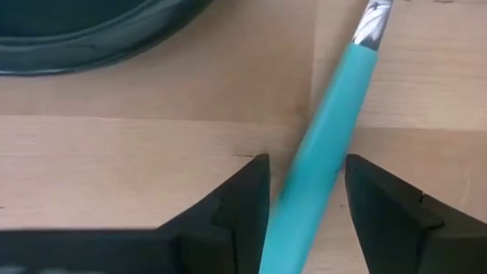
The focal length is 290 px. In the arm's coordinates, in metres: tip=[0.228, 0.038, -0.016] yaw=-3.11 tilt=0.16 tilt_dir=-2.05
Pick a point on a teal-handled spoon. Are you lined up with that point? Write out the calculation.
Teal-handled spoon: pixel (335, 111)
Going straight down, the gripper lands at: (312, 168)
Offset right in the picture ≈ 0.006 m
Offset up in the picture ≈ 0.023 m
Picture right, in the arm's axes = (cos(yaw), sin(yaw)) = (cos(-3.11), sin(-3.11)) = (-1.000, -0.032)
Picture up, in the arm's axes = (-sin(yaw), cos(yaw)) = (0.032, -1.000)
Move = offset right · picture right + offset up · picture up = 0.006 · (-1.000, -0.032) + 0.023 · (0.032, -1.000) = (-0.005, -0.023) m
Target = tip + move = (0.228, 0.038) + (-0.005, -0.023) = (0.223, 0.015) m
Length of the move = √((-0.005)² + (-0.023)²) = 0.024 m
Lined up (within 0.02 m)? 0.024 ≥ 0.02, so no
